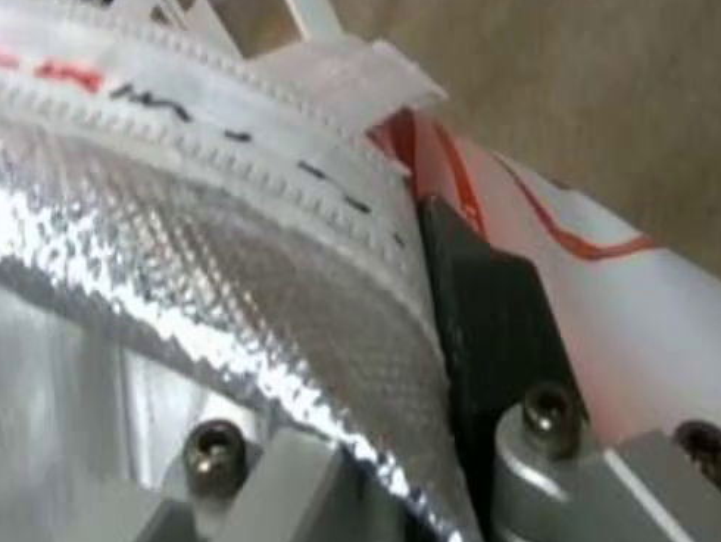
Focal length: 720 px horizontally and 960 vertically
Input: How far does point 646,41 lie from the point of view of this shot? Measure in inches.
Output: The camera is 33.4 in from point 646,41.
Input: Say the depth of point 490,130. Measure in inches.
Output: 36.1 in, roughly.
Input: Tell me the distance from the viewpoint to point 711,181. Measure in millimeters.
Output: Depth: 715 mm.
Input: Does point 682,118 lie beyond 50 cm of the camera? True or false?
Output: True
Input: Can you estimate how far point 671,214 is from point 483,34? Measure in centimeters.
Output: Looks like 39.0 cm.
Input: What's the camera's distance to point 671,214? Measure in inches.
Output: Close to 28.4 in.
